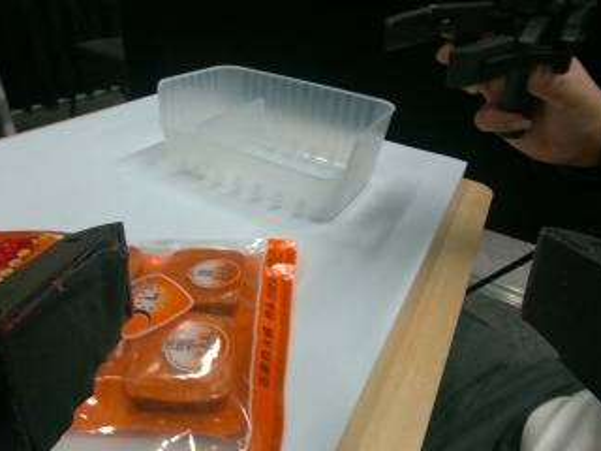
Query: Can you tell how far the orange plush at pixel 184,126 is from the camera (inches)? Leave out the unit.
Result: not found
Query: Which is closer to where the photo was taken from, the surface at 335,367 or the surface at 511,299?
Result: surface at 335,367
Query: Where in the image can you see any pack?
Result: 173,329
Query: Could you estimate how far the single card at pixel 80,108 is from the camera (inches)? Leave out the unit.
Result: can't see any single card
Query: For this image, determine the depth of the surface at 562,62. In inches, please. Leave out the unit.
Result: 10.0
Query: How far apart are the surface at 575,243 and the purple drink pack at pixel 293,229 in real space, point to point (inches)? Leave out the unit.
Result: purple drink pack not found
